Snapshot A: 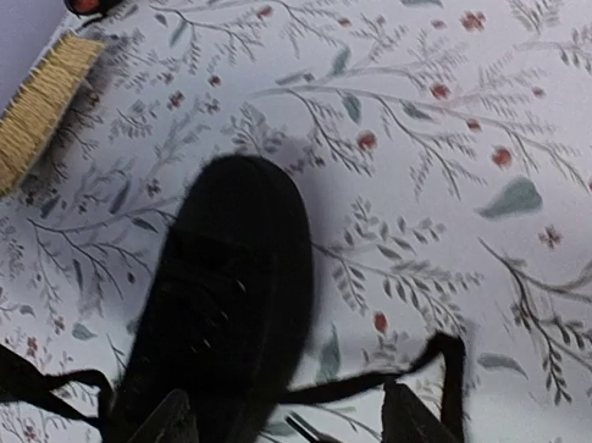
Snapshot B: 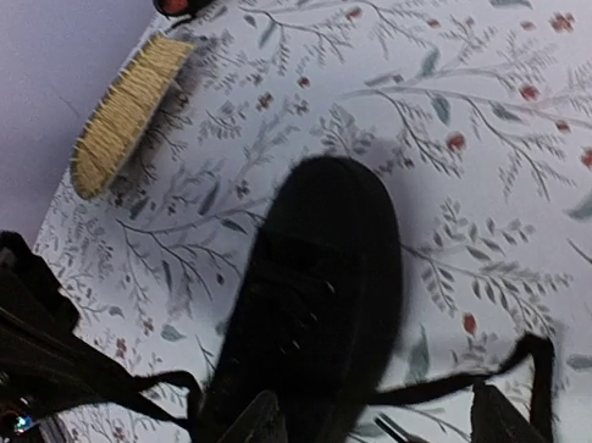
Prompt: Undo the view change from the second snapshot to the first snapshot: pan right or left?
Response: Left

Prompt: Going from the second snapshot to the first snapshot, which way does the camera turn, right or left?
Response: Right

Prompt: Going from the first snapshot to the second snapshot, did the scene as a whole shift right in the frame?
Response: Yes

